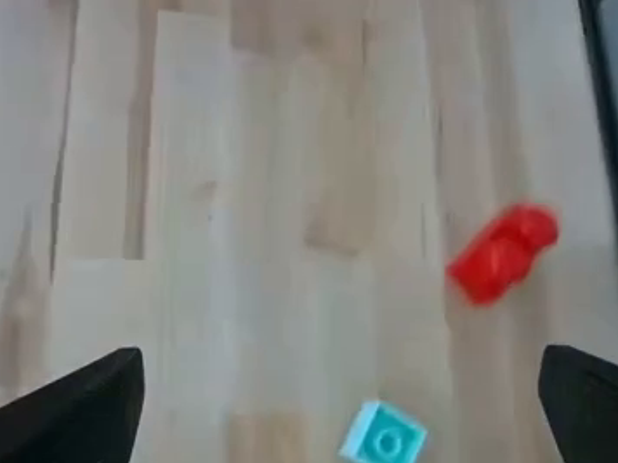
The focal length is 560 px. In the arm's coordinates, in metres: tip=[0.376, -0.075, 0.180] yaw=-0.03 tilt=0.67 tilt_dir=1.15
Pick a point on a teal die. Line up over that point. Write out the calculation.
Teal die: at (386, 437)
Going straight down, the gripper lands at: (208, 399)
Error right in the image ≈ 0.091 m
Error up in the image ≈ -0.019 m
Image right, in the arm's axes = (cos(yaw), sin(yaw)) = (cos(-0.03), sin(-0.03)) = (1.000, -0.030)
Image up, in the arm's axes = (-sin(yaw), cos(yaw)) = (0.030, 1.000)
Move = error right × image right + error up × image up = 0.091 × (1.000, -0.030) + (-0.019) × (0.030, 1.000) = (0.090, -0.022) m
Goal = tip + move = (0.376, -0.075) + (0.090, -0.022) = (0.466, -0.097) m
Length of the move = √(0.090² + (-0.022)²) = 0.093 m
Lined up already (within 0.02 m)? 0.093 ≥ 0.02, so no
